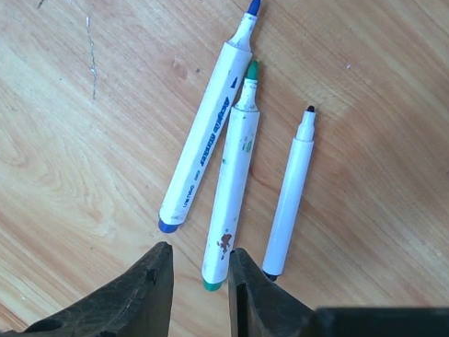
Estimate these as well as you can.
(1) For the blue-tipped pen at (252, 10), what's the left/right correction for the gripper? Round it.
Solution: 2 cm right, more or less.
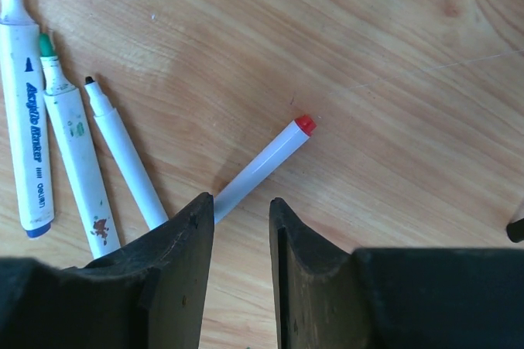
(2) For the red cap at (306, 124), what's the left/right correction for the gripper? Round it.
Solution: 3 cm right, more or less.
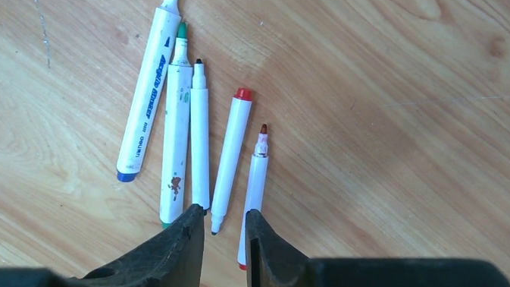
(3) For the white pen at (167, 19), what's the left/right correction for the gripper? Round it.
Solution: 3 cm left, more or less.
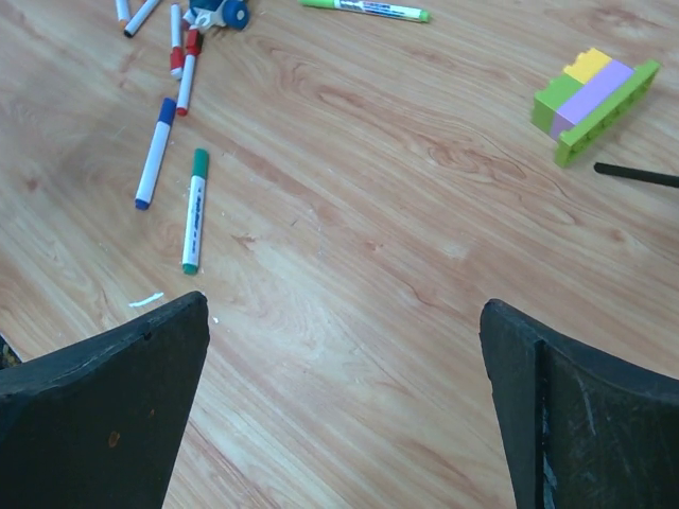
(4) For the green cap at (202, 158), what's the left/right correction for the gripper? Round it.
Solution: 15 cm left, more or less.
